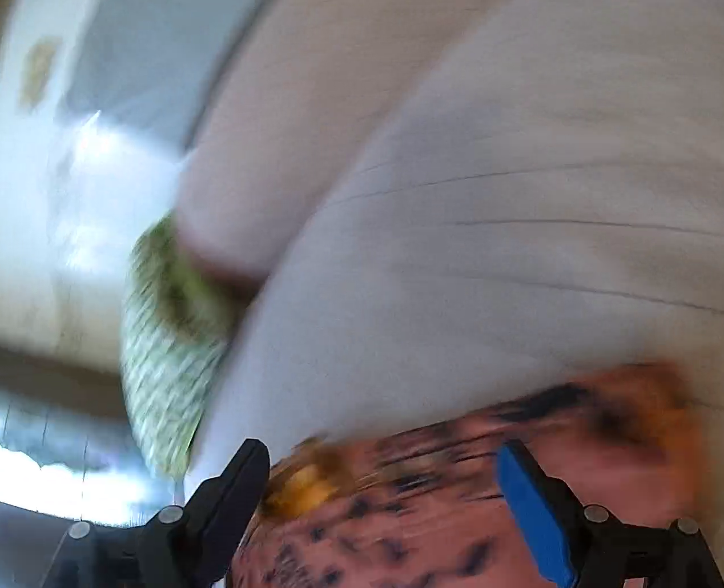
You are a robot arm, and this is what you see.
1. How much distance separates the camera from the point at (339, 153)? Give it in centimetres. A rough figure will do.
41 centimetres.
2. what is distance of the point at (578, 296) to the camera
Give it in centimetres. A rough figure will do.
13 centimetres.
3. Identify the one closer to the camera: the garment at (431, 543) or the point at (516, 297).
The garment at (431, 543).
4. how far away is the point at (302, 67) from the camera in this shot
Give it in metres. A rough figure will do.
0.35 metres.
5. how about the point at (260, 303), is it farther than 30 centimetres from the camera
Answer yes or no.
Yes.
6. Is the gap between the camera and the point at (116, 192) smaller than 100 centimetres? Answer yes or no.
Yes.
